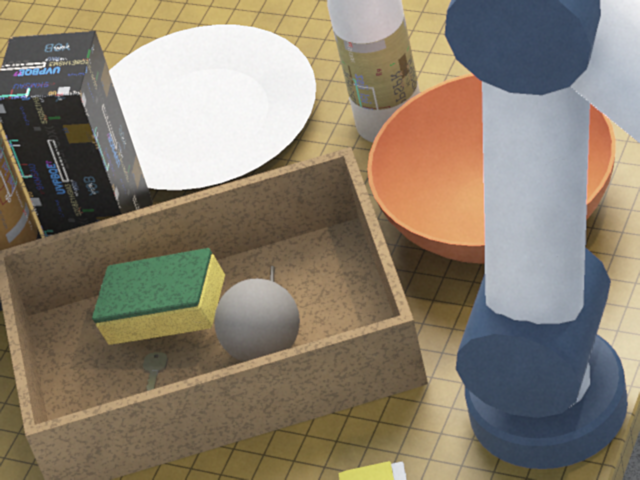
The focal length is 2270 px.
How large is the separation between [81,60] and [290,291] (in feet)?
0.82

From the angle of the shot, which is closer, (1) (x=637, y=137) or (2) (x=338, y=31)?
(1) (x=637, y=137)

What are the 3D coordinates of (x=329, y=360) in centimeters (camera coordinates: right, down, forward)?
(0.7, 9.0, 169.6)

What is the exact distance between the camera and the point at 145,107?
201.4cm

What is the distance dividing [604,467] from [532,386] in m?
0.10

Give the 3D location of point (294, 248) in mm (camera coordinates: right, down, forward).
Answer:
(-21, 7, 1861)

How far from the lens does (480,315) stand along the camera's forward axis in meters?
1.60

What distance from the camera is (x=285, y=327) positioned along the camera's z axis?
5.717 feet

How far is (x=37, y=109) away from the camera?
5.782ft

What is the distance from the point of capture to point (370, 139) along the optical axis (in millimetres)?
1935

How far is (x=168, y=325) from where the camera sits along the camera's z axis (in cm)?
176.6

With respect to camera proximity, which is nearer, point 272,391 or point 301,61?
point 272,391

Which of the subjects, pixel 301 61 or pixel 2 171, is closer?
pixel 2 171

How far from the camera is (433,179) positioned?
187.5cm

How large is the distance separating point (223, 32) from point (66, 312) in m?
0.33

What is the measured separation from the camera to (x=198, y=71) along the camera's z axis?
6.677 feet

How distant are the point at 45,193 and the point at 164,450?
0.814ft
